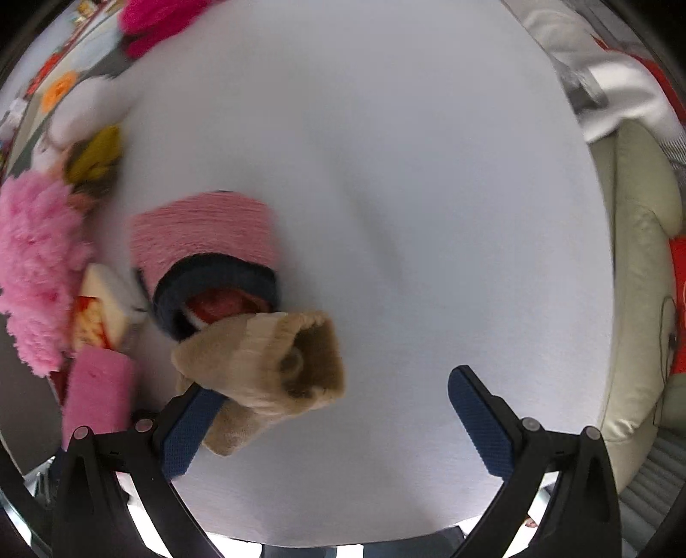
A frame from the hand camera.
the point at <341, 197> distance to camera	0.13 m
camera-to-white table at <429, 193> distance	0.13 m
